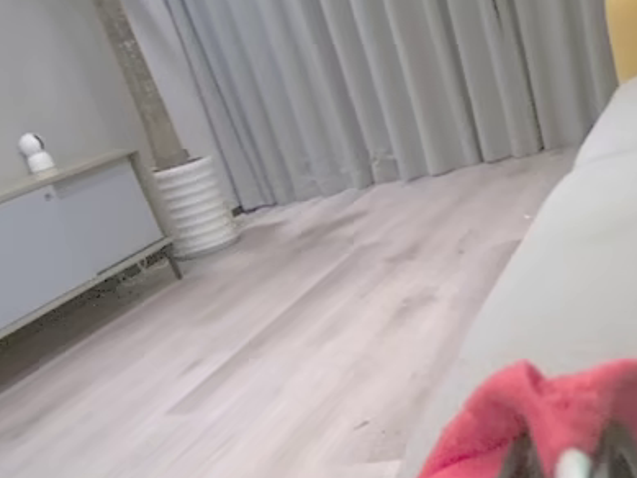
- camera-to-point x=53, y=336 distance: 310 cm
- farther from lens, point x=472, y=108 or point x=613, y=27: point x=472, y=108
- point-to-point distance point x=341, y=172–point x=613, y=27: 175 cm
